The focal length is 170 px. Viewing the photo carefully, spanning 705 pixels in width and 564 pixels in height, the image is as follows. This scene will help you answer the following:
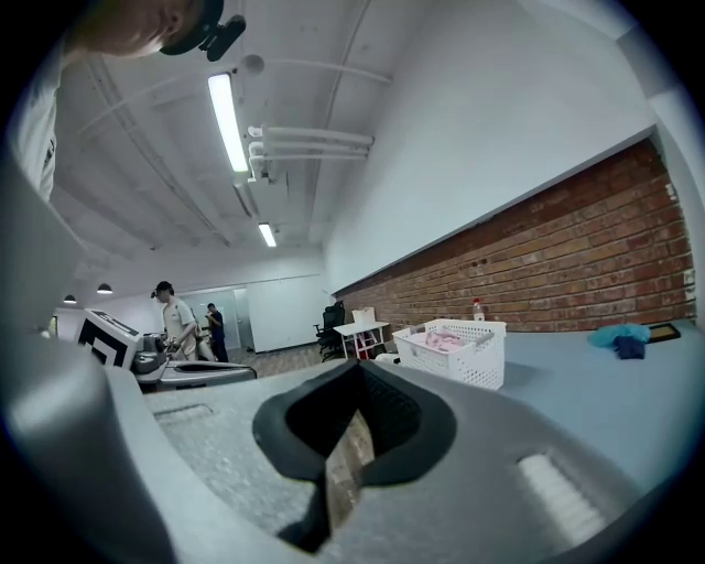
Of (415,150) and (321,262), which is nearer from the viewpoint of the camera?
(415,150)

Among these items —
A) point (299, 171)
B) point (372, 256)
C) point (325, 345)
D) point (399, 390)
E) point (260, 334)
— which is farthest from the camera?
point (260, 334)

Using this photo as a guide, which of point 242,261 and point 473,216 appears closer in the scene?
point 473,216

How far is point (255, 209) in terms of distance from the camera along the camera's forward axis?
93.38 inches

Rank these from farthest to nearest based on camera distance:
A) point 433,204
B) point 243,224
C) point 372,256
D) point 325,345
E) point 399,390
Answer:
point 243,224 > point 325,345 > point 372,256 > point 433,204 > point 399,390

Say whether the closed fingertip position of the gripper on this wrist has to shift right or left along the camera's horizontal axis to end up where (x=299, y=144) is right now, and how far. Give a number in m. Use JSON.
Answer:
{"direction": "left", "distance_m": 0.587}

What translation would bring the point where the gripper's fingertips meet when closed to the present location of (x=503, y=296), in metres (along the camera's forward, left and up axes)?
(0.671, -0.867, -0.060)

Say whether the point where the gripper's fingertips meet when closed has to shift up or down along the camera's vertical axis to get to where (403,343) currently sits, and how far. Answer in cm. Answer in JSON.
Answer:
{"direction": "down", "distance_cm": 19.2}

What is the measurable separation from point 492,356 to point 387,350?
4.544 ft

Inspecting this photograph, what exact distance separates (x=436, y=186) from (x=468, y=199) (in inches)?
10.75

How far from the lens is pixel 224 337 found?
127.66 inches

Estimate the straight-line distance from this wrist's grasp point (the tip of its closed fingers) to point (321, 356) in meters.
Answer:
3.81

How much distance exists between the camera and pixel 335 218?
334.2 centimetres

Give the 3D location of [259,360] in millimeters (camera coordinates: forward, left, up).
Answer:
(3504, 2358, -2043)

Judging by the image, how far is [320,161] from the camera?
2.11 m

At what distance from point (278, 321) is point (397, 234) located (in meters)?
4.17

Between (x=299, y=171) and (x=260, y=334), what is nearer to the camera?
(x=299, y=171)

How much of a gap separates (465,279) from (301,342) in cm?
448.5

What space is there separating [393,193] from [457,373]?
4.894ft

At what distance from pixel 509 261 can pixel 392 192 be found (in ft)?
3.67

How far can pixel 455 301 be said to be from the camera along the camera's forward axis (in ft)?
3.69

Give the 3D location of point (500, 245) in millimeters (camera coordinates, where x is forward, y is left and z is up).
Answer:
(764, -823, 184)

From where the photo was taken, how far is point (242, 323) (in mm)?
4148

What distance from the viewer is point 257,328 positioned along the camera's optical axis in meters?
4.14

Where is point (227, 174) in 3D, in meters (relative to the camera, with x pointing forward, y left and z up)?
(2.056, 2.083, 1.672)

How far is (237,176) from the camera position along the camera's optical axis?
1.66 m

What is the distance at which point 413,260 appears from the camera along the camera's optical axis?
1.52 metres
